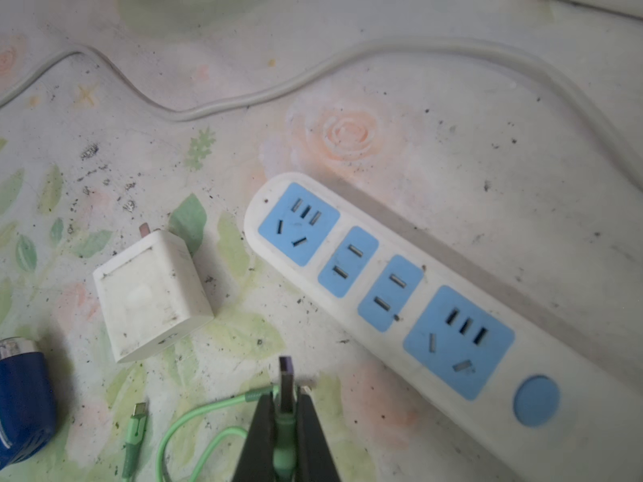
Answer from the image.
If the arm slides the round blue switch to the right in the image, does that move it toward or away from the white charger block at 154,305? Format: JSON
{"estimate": "away from"}

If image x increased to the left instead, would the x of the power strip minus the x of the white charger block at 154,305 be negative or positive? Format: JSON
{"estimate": "negative"}

